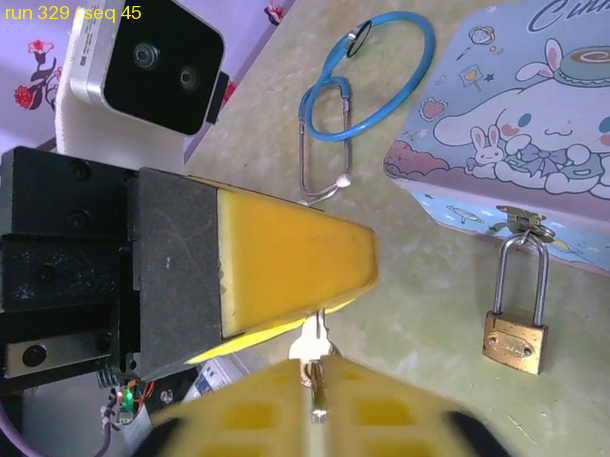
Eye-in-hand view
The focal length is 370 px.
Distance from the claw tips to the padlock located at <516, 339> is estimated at 6.0 inches.
